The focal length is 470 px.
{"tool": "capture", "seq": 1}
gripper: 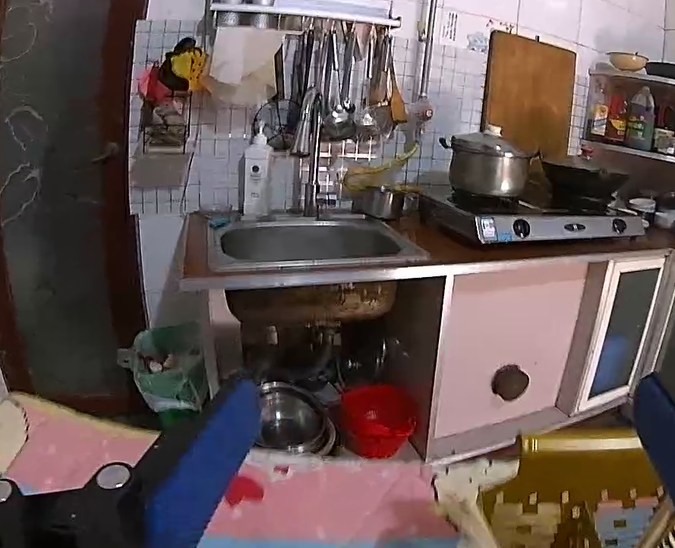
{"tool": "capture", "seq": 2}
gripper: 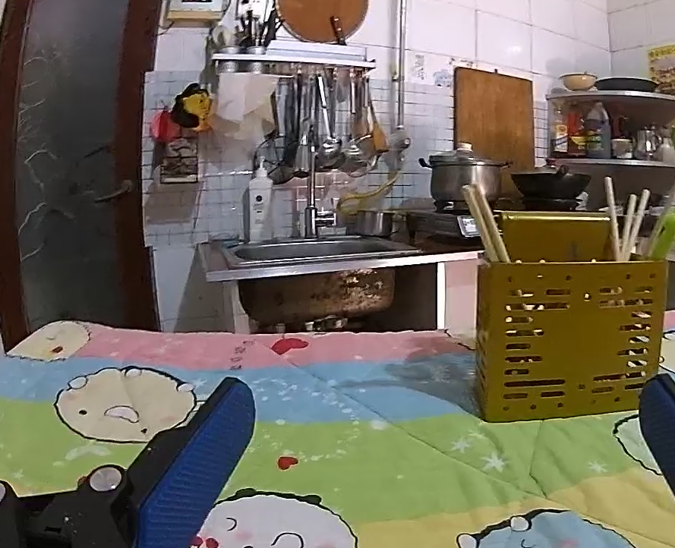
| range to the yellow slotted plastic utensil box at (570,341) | 0.33 metres |
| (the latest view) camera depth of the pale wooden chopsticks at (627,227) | 0.38 metres |
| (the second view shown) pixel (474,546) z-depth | 0.21 metres |
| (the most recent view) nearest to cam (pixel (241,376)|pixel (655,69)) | pixel (241,376) |
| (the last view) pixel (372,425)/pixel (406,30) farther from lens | pixel (406,30) |
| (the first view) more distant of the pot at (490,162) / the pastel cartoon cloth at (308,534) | the pot |
